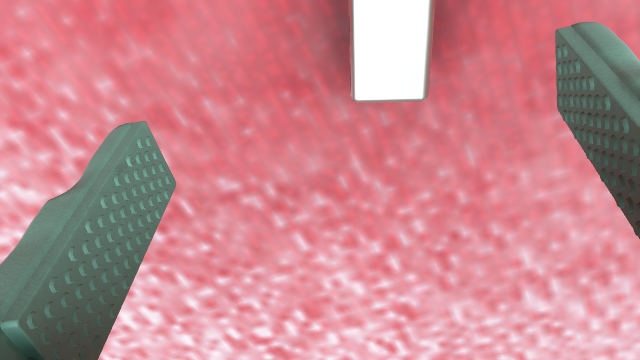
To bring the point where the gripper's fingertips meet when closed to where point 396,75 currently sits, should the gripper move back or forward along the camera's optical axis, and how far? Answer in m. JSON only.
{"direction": "forward", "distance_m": 0.061}

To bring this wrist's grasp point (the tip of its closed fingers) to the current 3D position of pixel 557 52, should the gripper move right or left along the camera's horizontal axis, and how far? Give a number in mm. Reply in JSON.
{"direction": "right", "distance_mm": 48}

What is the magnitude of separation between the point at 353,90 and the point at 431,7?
1.62 inches

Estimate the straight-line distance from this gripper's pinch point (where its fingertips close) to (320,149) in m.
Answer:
0.12

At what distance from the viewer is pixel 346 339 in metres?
0.35

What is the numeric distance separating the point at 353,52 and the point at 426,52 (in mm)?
26

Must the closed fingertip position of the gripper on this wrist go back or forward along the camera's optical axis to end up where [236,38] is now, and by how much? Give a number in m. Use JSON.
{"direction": "forward", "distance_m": 0.092}

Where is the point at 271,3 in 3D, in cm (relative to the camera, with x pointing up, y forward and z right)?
(7.2, 22.8, -2.0)

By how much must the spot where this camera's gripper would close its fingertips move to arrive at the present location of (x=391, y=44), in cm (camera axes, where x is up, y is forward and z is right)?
(3.2, 5.5, 1.9)

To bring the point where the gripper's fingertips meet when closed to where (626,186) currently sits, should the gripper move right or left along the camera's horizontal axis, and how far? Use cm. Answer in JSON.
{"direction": "right", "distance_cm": 4.8}

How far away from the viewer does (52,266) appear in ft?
0.34

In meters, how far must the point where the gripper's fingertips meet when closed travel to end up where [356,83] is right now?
0.07

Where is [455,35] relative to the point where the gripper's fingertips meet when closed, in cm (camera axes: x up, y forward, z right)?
(4.3, 8.6, 5.0)

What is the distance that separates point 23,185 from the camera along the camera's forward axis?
0.29 m

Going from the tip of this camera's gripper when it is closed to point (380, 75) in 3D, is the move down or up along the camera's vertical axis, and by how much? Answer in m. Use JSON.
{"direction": "up", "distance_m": 0.022}

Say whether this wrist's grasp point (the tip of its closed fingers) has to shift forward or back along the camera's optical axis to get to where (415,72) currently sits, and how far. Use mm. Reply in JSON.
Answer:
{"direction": "forward", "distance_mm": 60}

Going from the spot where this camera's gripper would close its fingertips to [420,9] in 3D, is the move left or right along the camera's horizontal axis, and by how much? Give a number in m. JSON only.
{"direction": "right", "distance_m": 0.028}

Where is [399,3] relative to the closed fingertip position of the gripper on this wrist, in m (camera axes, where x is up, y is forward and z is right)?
(0.044, 0.046, 0.021)

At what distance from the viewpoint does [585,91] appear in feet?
0.38

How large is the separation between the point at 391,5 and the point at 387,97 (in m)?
0.04
